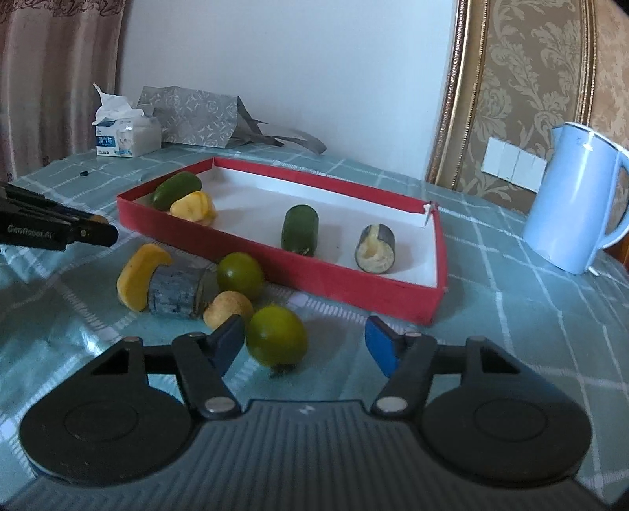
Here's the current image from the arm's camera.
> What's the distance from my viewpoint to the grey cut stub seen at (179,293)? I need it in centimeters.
It's roughly 16.4 centimeters from the lens.
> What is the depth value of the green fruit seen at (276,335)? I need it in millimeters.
It's 149 millimeters away.
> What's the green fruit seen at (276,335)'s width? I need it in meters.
It measures about 0.036 meters.
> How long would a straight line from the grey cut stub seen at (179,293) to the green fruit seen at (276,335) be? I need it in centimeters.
It's about 6.5 centimeters.
